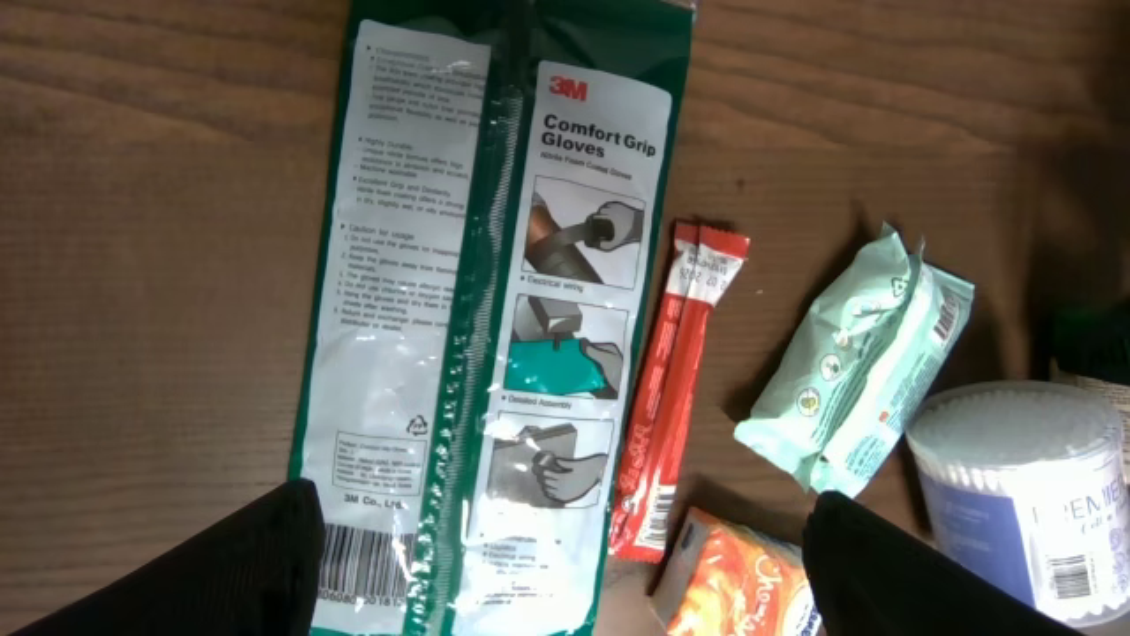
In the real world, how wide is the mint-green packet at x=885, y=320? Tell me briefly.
0.069 m
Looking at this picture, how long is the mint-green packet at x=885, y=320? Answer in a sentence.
I'd put the mint-green packet at x=885, y=320 at 0.116 m.
